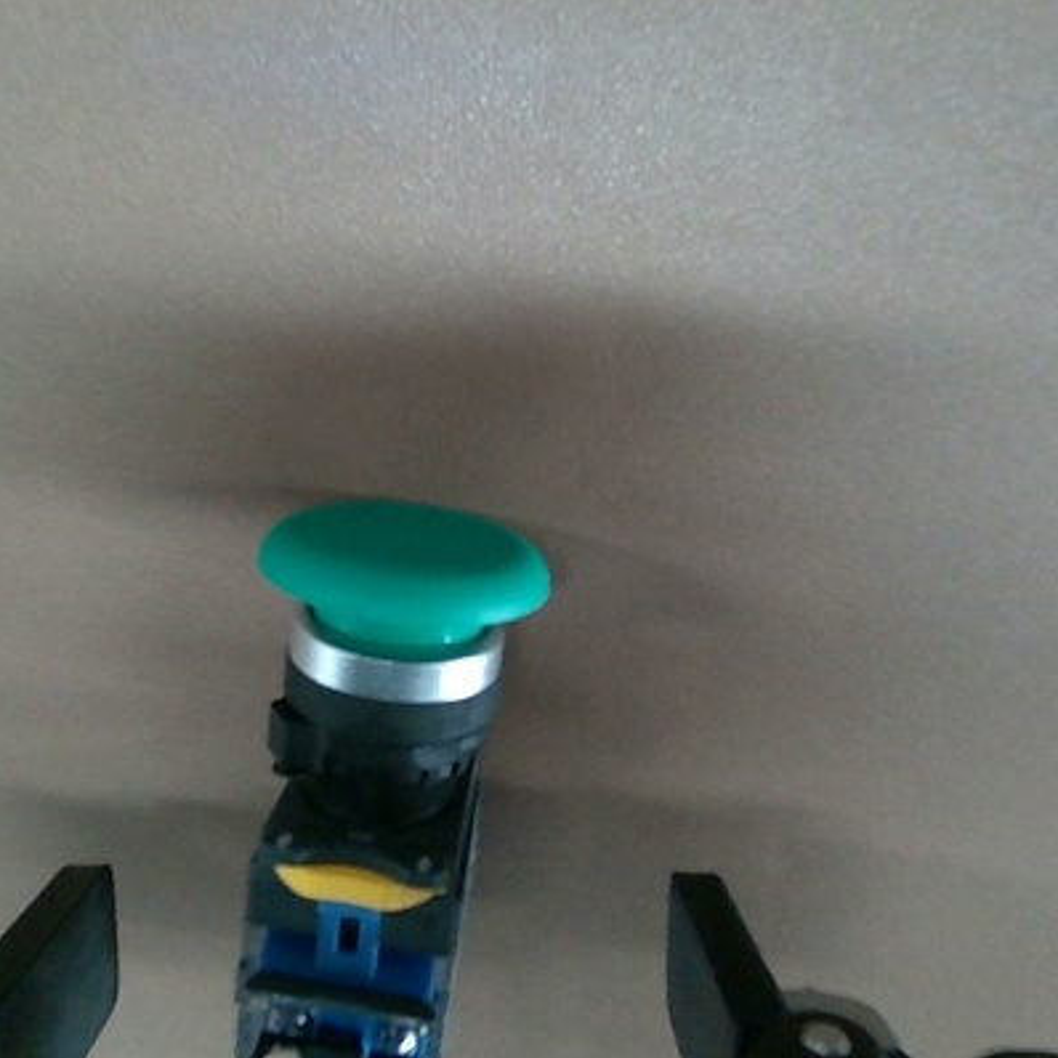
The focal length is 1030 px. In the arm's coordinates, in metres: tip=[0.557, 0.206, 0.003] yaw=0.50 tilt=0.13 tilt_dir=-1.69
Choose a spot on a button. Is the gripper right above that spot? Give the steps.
Button: at (386, 796)
Spot straight below the gripper: (401, 904)
Offset right in the picture ≈ 0.002 m
Offset up in the picture ≈ 0.032 m
Picture right, in the arm's axes = (cos(yaw), sin(yaw)) = (cos(0.50), sin(0.50)) = (0.878, 0.479)
Picture up, in the arm's axes = (-sin(yaw), cos(yaw)) = (-0.479, 0.878)
Move = offset right · picture right + offset up · picture up = 0.002 · (0.878, 0.479) + 0.032 · (-0.479, 0.878) = (-0.014, 0.029) m
Target = tip + move = (0.557, 0.206) + (-0.014, 0.029) = (0.543, 0.235) m
Distance to move = √((-0.014)² + 0.029²) = 0.032 m
Lined up (within 0.02 m)? 0.032 ≥ 0.02, so no
